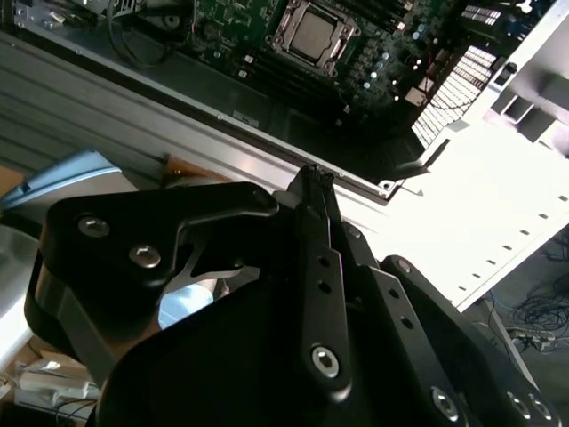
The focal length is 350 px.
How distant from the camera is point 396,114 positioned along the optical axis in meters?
0.48

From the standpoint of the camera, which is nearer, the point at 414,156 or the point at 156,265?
the point at 156,265

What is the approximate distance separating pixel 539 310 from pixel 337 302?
242.8cm

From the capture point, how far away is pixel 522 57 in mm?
299

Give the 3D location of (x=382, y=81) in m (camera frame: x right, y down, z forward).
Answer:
(0.130, -0.171, 0.459)

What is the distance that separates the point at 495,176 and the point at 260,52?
41.3 centimetres

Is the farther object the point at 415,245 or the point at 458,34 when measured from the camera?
the point at 415,245

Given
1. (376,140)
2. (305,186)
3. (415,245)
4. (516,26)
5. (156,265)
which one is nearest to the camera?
(156,265)

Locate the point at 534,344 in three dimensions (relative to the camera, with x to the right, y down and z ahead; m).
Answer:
(1.489, 0.790, 2.064)

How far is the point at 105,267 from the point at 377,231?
23.59 inches

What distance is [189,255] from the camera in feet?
0.31

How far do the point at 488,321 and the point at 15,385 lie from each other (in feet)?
7.07

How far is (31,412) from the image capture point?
4.359 ft

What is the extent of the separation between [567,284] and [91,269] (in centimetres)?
238.5

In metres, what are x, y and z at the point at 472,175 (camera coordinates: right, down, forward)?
(0.302, -0.057, 0.559)

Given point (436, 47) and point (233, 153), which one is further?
point (233, 153)

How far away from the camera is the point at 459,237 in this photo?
0.63 meters

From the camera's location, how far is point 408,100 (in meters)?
0.44

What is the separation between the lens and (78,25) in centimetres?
35.8

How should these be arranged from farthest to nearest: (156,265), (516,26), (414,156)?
(414,156) → (516,26) → (156,265)

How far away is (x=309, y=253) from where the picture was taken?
0.09 m

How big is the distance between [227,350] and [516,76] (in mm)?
548

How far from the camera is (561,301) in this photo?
1.91 m
